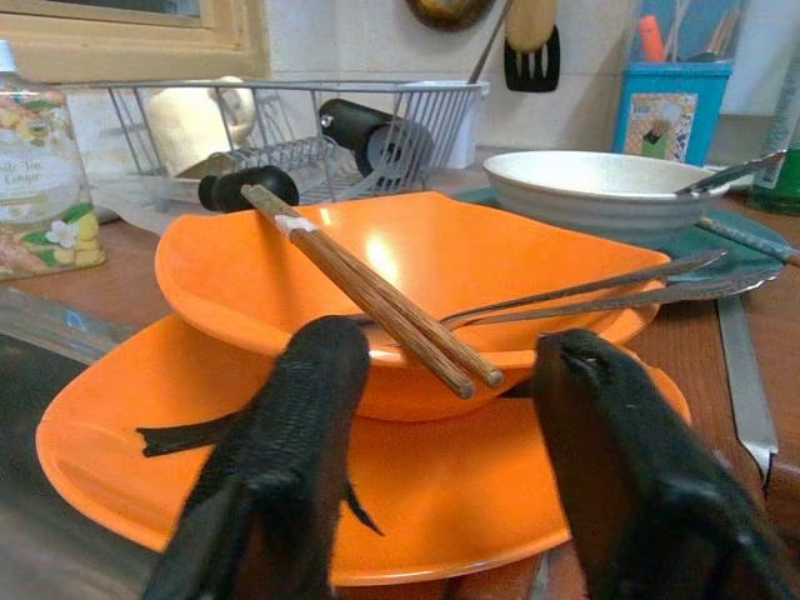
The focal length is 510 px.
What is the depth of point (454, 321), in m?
0.23
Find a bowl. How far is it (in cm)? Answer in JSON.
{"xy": [590, 200], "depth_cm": 29.5}
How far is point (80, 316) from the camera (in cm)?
29.3
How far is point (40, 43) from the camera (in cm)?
44.7
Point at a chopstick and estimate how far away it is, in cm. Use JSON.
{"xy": [423, 336], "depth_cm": 12.5}
